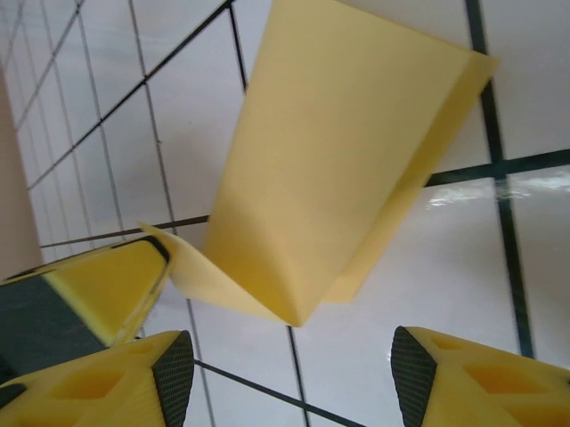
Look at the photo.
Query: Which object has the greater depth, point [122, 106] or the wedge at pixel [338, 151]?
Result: point [122, 106]
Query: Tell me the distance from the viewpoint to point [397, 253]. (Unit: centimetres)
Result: 12.5
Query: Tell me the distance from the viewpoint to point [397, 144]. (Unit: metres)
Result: 0.116
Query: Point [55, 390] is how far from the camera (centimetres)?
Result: 6.2
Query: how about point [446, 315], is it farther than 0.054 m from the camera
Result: Yes.
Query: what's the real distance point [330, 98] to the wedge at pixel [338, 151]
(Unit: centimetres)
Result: 2.0
